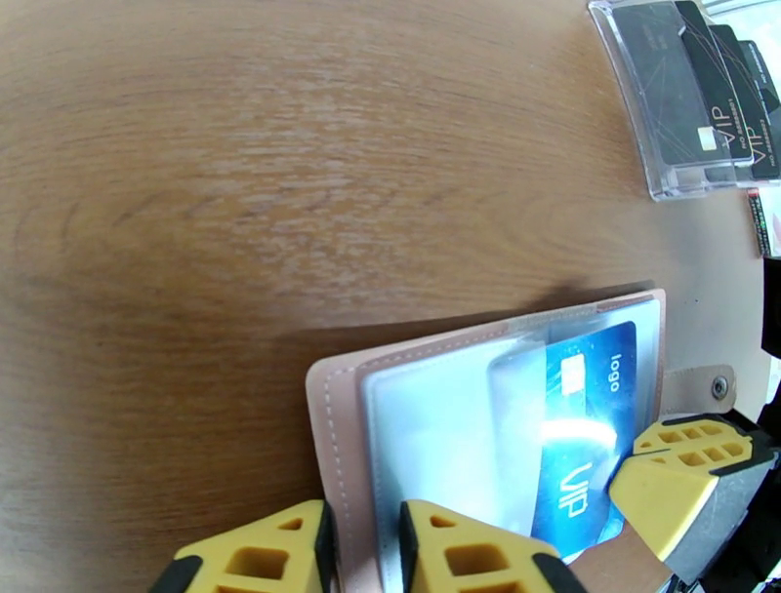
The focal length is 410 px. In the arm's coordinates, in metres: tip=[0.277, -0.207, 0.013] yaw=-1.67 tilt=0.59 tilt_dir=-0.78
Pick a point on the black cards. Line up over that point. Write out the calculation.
Black cards: pixel (678, 102)
Spot straight below the gripper: (384, 509)
Offset right in the image ≈ 0.143 m
Offset up in the image ≈ 0.142 m
Image right, in the arm's axes = (cos(yaw), sin(yaw)) = (cos(-1.67), sin(-1.67)) = (-0.099, -0.995)
Image up, in the arm's axes = (-sin(yaw), cos(yaw)) = (0.995, -0.099)
Move = offset right × image right + offset up × image up = 0.143 × (-0.099, -0.995) + 0.142 × (0.995, -0.099) = (0.127, -0.156) m
Goal = tip + move = (0.277, -0.207) + (0.127, -0.156) = (0.404, -0.363) m
Length of the move = √(0.127² + (-0.156)²) = 0.201 m
Lined up before moving (within 0.02 m)? 0.201 ≥ 0.02, so no
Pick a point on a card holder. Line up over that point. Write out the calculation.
Card holder: pixel (338, 430)
Spot straight below the gripper: (384, 509)
Offset right in the image ≈ -0.012 m
Offset up in the image ≈ 0.023 m
Image right, in the arm's axes = (cos(yaw), sin(yaw)) = (cos(-1.67), sin(-1.67)) = (-0.099, -0.995)
Image up, in the arm's axes = (-sin(yaw), cos(yaw)) = (0.995, -0.099)
Move = offset right × image right + offset up × image up = -0.012 × (-0.099, -0.995) + 0.023 × (0.995, -0.099) = (0.024, 0.010) m
Goal = tip + move = (0.277, -0.207) + (0.024, 0.010) = (0.301, -0.197) m
Length of the move = √(0.024² + 0.010²) = 0.026 m
Lined up before moving (within 0.02 m)? 0.026 ≥ 0.02, so no
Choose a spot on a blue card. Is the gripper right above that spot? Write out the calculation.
Blue card: pixel (586, 420)
Spot straight below the gripper: (384, 509)
Offset right in the image ≈ 0.060 m
Offset up in the image ≈ 0.015 m
Image right, in the arm's axes = (cos(yaw), sin(yaw)) = (cos(-1.67), sin(-1.67)) = (-0.099, -0.995)
Image up, in the arm's axes = (-sin(yaw), cos(yaw)) = (0.995, -0.099)
Move = offset right × image right + offset up × image up = 0.060 × (-0.099, -0.995) + 0.015 × (0.995, -0.099) = (0.009, -0.061) m
Goal = tip + move = (0.277, -0.207) + (0.009, -0.061) = (0.286, -0.268) m
Length of the move = √(0.009² + (-0.061)²) = 0.062 m
Lined up (within 0.02 m)? 0.062 ≥ 0.02, so no
